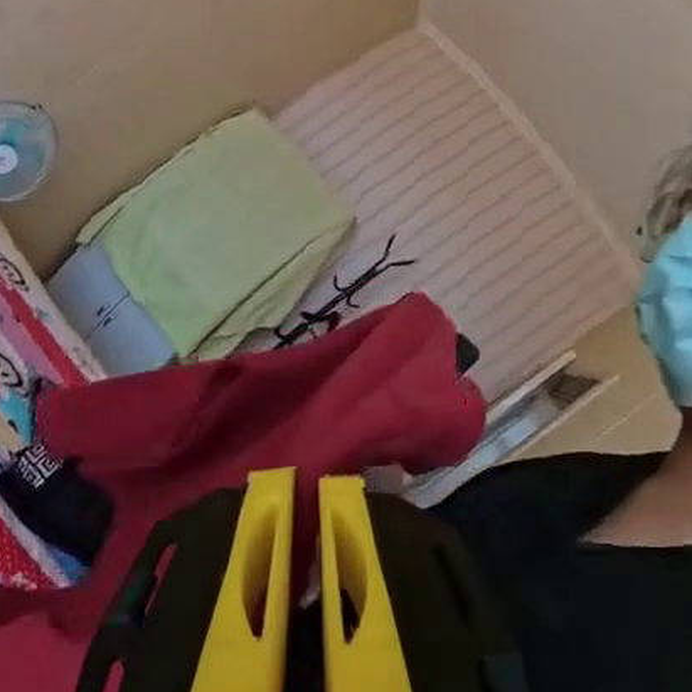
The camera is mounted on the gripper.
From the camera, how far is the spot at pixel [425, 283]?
9.1 ft
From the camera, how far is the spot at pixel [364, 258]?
9.2 ft
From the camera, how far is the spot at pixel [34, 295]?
4.9 ft
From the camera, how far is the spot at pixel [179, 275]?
7.9 ft
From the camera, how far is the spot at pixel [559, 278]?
9.4 ft
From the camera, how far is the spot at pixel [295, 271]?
8.5 ft
